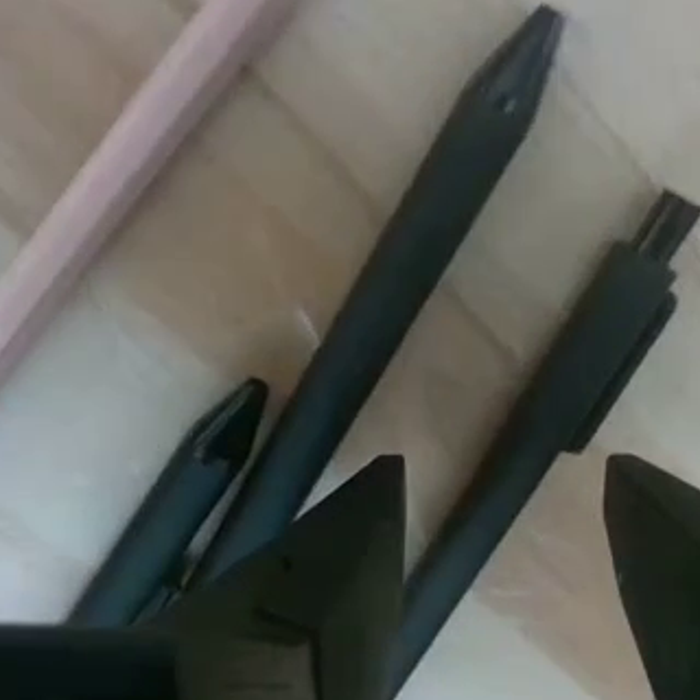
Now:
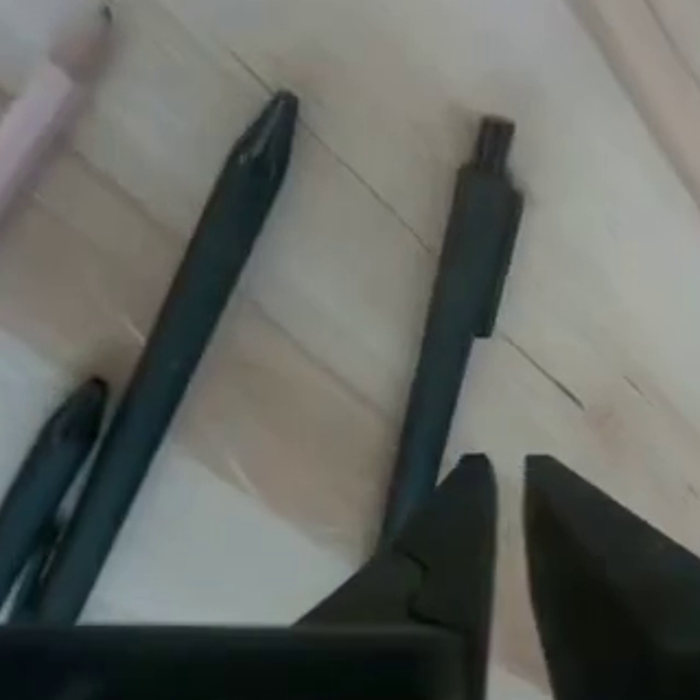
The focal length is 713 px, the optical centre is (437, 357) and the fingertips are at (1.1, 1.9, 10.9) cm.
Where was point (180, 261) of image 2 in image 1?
[378, 238]
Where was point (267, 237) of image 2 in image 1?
[498, 206]
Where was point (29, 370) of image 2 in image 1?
[174, 366]
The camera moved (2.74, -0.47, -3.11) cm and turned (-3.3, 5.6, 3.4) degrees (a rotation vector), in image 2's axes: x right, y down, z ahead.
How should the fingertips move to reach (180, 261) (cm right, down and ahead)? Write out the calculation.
Match in image 1: (378, 238)
Lens distortion: small
With the camera's turn undone = (378, 238) rotated by (3.3, -5.6, -3.4) degrees = (298, 199)
Parallax in x = 298 − 180 = 118 px
Pixels from centre = 298 − 437 = -139 px
Depth = (focal length × move right − pixels from centre × move ahead) ÷ parallax = (713 × 2.74 − (-139) × (-3.11)) ÷ 118 = (1953.62 − 432.29) ÷ 118 = 1521.33 ÷ 118 = 12.9 cm
Right of the camera = (x − centre x) × depth ÷ focal length = (180 − 437) × 12.9 ÷ 713 = -4.6 cm
Down from the camera = (y − centre y) × depth ÷ focal length = (261 − 357) × 12.9 ÷ 713 = -1.7 cm
Offset = (right, down, depth) − fingertips = (-4.6, -1.7, 12.9) − (1.1, 1.9, 10.9) = (-5.7, -3.6, 2.0) cm
Is that point where the fingertips would close? no
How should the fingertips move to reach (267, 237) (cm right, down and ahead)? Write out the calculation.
Match in image 1: (498, 206)
Lens distortion: small
With the camera's turn undone = (498, 206) rotated by (3.3, -5.6, -3.4) degrees = (418, 162)
Parallax in x = 418 − 267 = 151 px
Pixels from centre = 418 − 437 = -19 px
Depth = (focal length × move right − pixels from centre × move ahead) ÷ parallax = (713 × 2.74 − (-19) × (-3.11)) ÷ 151 = (1953.62 − 59.09) ÷ 151 = 1894.53 ÷ 151 = 12.5 cm
Right of the camera = (x − centre x) × depth ÷ focal length = (267 − 437) × 12.5 ÷ 713 = -3.0 cm
Down from the camera = (y − centre y) × depth ÷ focal length = (237 − 357) × 12.5 ÷ 713 = -2.1 cm
Offset = (right, down, depth) − fingertips = (-3.0, -2.1, 12.5) − (1.1, 1.9, 10.9) = (-4.1, -4.0, 1.6) cm
Is that point where the fingertips would close? no
